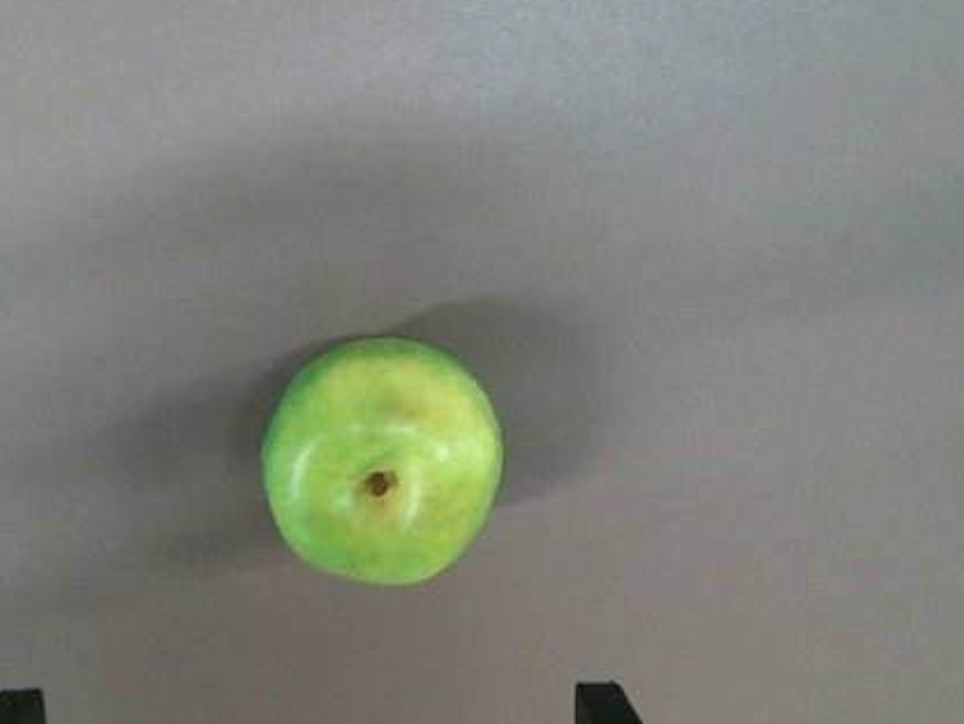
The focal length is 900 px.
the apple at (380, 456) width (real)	0.077 metres
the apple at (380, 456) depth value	0.283 metres
